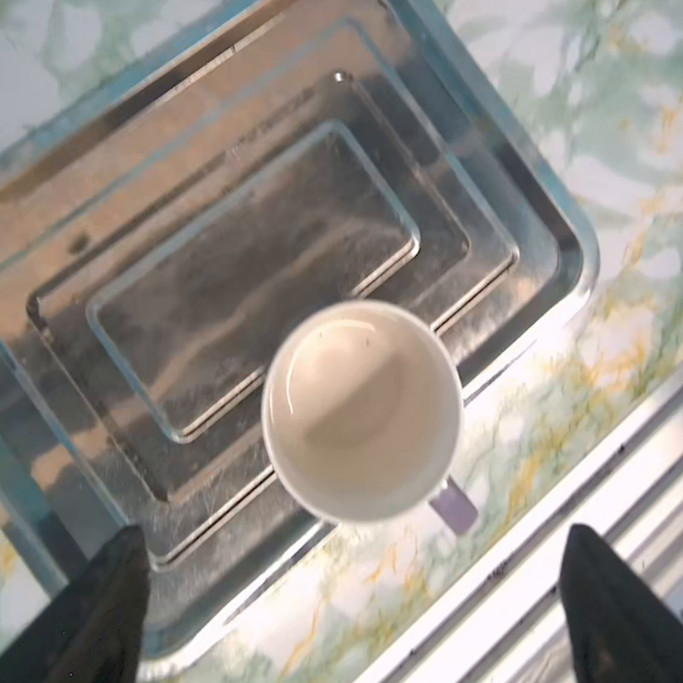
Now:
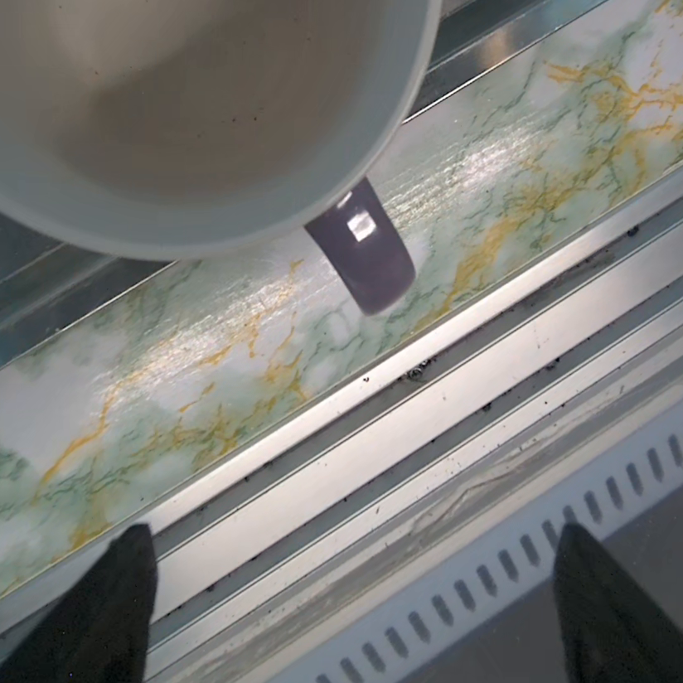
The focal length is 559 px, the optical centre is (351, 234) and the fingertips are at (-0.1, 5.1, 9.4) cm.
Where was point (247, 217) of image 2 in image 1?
[397, 501]
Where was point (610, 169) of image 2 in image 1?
[590, 415]
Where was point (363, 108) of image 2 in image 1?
[443, 422]
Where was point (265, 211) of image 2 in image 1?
[406, 497]
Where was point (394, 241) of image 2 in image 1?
[465, 490]
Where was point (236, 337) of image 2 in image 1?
[384, 561]
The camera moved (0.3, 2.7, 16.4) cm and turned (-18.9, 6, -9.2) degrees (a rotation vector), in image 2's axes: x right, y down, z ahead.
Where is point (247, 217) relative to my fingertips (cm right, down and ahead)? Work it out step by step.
Match in image 1: (397, 501)
Lens distortion: small, but non-square pixels can throw off triangulation
Depth ≈ 9.4 cm
Right of the camera = (x − centre x) × depth ÷ focal length = (247 − 351) × 9.4 ÷ 559 = -1.7 cm
Down from the camera = (y − centre y) × depth ÷ focal length = (217 − 234) × 9.4 ÷ 559 = -0.3 cm
From the fingertips = (right, down, depth) − fingertips = (-1.7, -0.3, 9.4) − (-0.1, 5.1, 9.4) = (-1.6, -5.4, 0.0) cm
If I closed now, would that point be between the fingertips? no
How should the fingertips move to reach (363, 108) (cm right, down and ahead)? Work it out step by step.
Match in image 1: (443, 422)
Lens distortion: small, but non-square pixels can throw off triangulation
Depth ≈ 9.9 cm
Right of the camera = (x − centre x) × depth ÷ focal length = (363 − 351) × 9.9 ÷ 559 = 0.2 cm
Down from the camera = (y − centre y) × depth ÷ focal length = (108 − 234) × 9.9 ÷ 559 = -2.2 cm
From the fingertips = (right, down, depth) − fingertips = (0.2, -2.2, 9.9) − (-0.1, 5.1, 9.4) = (0.3, -7.3, 0.5) cm
If I closed now, would that point be between the fingertips? no
